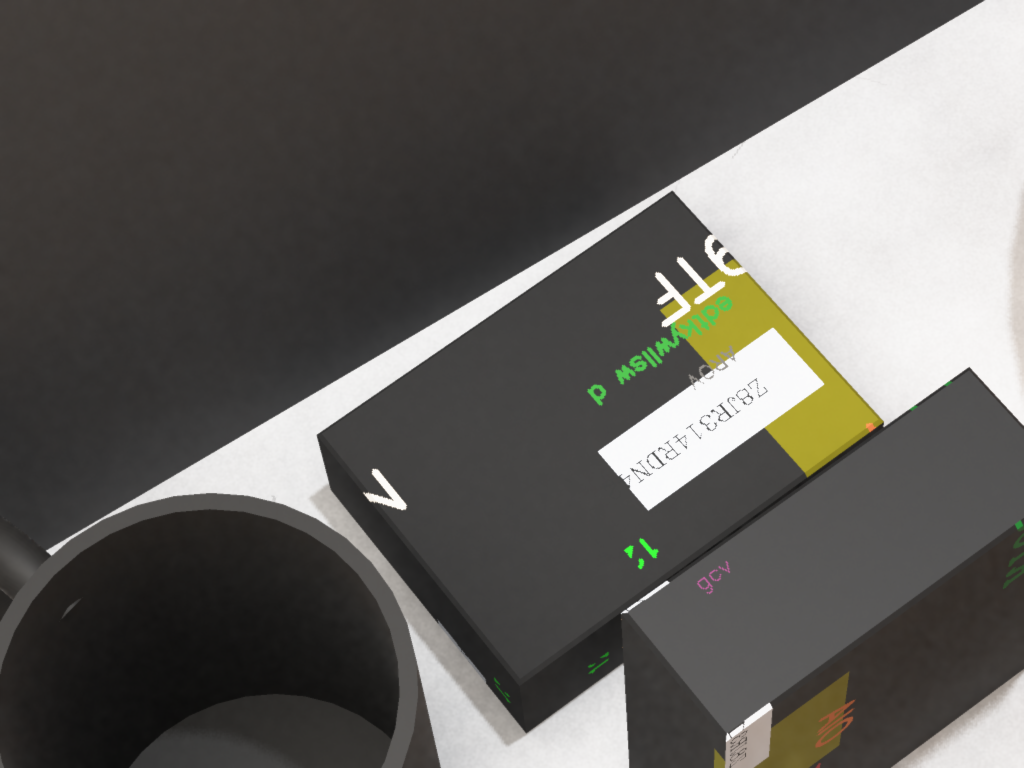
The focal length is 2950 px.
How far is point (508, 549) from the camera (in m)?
0.556
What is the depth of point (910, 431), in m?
0.498
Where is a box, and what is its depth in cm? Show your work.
Location: (589, 450)
Edge pixels: (414, 593), (775, 303)
Span in pixels = √((775 - 414)² + (593 - 303)²) = 463 px
Physical span ≈ 9.0 cm
Distance = focal length × physical span / span in pixels = 2950 × 9.0 / 463 = 57.3 cm
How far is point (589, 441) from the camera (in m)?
0.565
